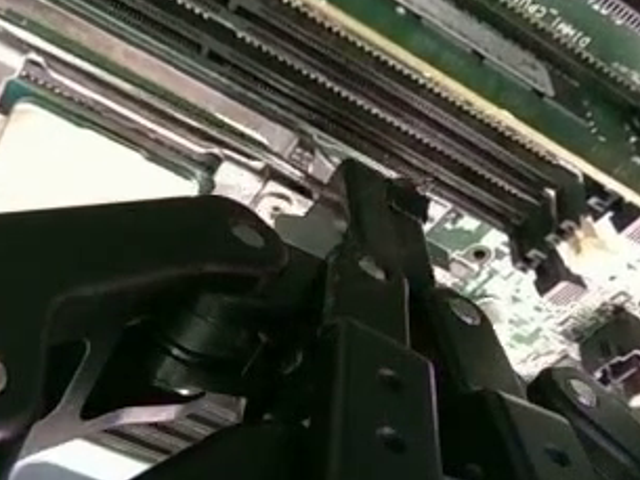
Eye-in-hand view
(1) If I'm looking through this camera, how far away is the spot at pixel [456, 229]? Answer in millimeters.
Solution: 176 mm
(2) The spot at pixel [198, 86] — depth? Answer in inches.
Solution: 6.0 in
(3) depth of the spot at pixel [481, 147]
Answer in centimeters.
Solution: 15.5 cm
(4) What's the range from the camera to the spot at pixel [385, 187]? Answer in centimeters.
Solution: 15.0 cm
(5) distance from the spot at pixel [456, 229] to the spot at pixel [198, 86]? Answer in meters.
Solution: 0.062 m
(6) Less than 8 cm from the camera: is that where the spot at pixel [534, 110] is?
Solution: No
